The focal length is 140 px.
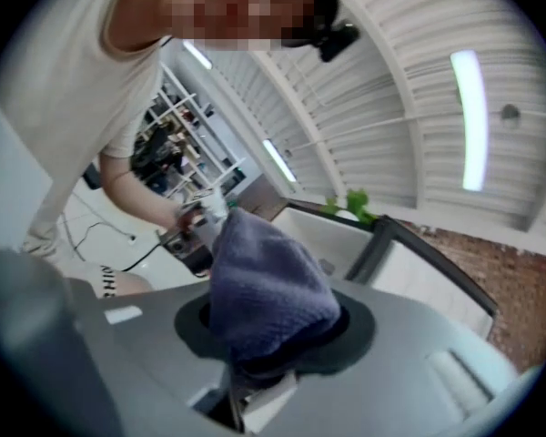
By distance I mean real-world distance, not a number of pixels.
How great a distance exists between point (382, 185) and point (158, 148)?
11.866 feet

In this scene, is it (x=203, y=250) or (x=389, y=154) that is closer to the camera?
(x=203, y=250)

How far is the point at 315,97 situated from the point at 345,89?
520 mm

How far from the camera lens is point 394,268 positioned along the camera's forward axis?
0.174 m

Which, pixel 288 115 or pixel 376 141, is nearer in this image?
pixel 376 141

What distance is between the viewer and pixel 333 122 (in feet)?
5.770

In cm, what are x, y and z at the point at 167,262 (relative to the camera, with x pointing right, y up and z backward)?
(-125.3, -54.9, -138.9)

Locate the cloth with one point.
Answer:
(265,289)

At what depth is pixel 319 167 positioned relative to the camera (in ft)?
9.318

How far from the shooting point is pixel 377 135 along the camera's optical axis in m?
1.409

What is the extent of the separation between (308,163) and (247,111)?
2016 millimetres

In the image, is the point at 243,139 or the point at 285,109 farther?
the point at 243,139

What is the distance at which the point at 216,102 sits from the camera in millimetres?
2633

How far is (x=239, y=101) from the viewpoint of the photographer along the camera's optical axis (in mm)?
2637

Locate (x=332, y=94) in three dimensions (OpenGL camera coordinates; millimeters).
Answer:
(830, 1705, -1369)

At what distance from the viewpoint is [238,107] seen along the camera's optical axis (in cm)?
269.4

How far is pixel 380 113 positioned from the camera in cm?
113.5

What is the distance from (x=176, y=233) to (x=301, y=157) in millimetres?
3250
